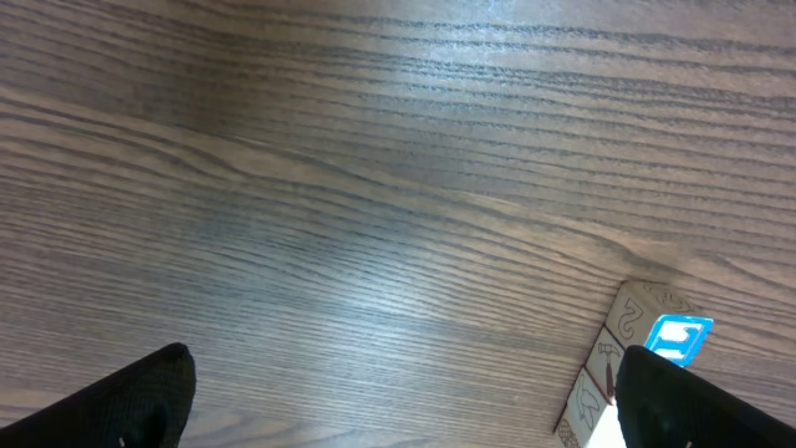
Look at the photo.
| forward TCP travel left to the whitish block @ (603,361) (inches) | 4 |
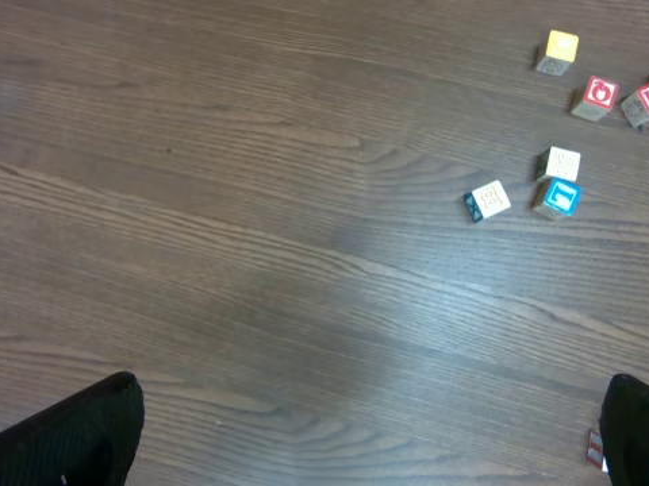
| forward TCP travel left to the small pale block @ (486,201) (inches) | 13 |
